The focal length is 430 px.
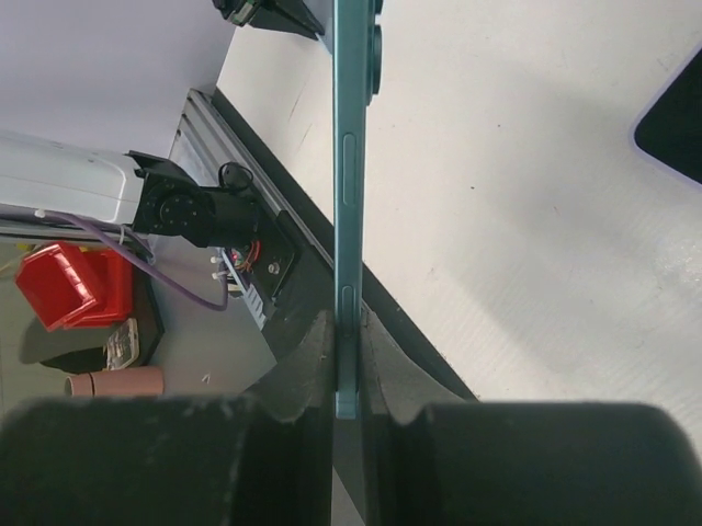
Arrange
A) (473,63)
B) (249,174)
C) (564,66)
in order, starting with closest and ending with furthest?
(564,66), (473,63), (249,174)

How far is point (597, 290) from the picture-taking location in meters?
0.25

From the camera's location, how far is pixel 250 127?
0.56 meters

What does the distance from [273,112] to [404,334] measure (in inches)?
12.45

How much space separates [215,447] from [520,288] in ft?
0.92

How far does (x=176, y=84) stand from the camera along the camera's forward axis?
673mm

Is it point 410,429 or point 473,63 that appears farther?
point 473,63

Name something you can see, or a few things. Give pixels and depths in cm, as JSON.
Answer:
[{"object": "phone", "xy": [349, 164], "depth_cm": 10.1}]

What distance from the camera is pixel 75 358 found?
217.6 centimetres

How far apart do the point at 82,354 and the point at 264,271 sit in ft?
7.13

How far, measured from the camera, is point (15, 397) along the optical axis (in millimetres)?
2313

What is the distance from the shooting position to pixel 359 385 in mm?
126

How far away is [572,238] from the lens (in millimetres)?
260

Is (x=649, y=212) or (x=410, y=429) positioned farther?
(x=649, y=212)

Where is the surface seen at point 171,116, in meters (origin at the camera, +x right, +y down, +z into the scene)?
(-0.298, -0.252, 0.703)

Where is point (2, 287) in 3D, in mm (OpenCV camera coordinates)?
(-2141, 116, 2594)

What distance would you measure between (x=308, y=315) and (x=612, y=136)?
0.30 m

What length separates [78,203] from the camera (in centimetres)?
36.6
